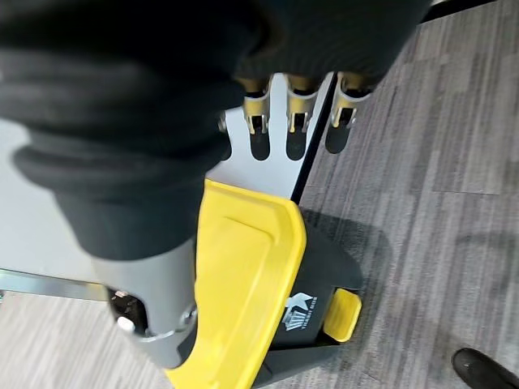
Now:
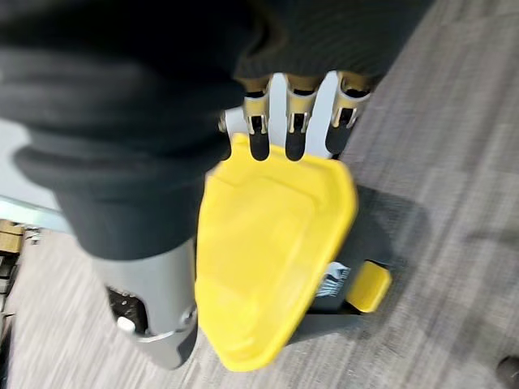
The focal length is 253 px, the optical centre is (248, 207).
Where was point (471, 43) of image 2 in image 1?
[400, 84]
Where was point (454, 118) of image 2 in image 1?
[395, 148]
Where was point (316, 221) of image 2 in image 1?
[273, 255]
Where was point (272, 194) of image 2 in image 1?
[233, 232]
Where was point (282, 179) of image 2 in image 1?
[241, 217]
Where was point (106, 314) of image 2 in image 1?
[78, 380]
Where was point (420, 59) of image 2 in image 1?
hidden
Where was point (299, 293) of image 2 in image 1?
[263, 329]
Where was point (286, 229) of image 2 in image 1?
[247, 265]
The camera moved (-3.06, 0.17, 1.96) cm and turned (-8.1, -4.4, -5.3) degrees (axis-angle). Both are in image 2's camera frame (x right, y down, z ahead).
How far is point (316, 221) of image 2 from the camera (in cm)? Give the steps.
Match in image 1: (273, 255)
Lens distortion: small
Corrected for the turn = (273, 255) rotated by (8.1, 4.4, 5.3) degrees = (289, 222)
Disparity in x = 289 - 316 = -27 px
Pixels from centre = 289 - 248 = 41 px
Depth = (focal length × move right - pixels from centre × move ahead) / disparity = (253 × (-3.06) - 41 × 1.96) / (-27) = (-774.18 - 80.36) / (-27) = -854.54 / (-27) = 31.6 cm
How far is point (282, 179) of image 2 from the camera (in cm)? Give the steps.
Match in image 1: (241, 217)
Lens distortion: small
Corrected for the turn = (241, 217) rotated by (8.1, 4.4, 5.3) degrees = (261, 181)
Disparity in x = 261 - 282 = -21 px
Pixels from centre = 261 - 248 = 13 px
Depth = (focal length × move right - pixels from centre × move ahead) / disparity = (253 × (-3.06) - 13 × 1.96) / (-21) = (-774.18 - 25.48) / (-21) = -799.66 / (-21) = 38.1 cm
